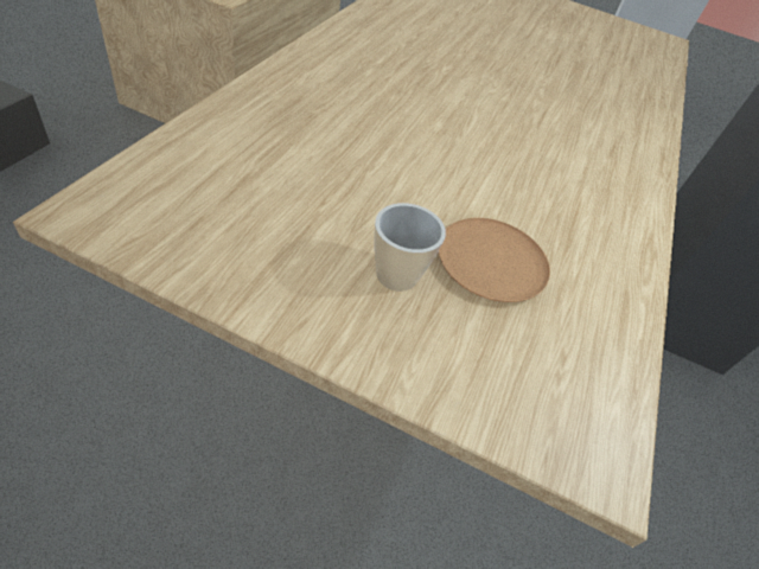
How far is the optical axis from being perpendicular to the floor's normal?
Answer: 48°.
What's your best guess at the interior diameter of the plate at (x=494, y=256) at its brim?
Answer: 15.9 cm.
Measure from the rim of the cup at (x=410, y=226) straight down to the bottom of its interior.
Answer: 8.5 cm.
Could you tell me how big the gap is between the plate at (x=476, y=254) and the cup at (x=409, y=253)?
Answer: 3.1 cm.
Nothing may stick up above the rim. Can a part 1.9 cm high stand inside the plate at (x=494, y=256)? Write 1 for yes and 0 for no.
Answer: 0
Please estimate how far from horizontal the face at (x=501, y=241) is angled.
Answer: 1°.
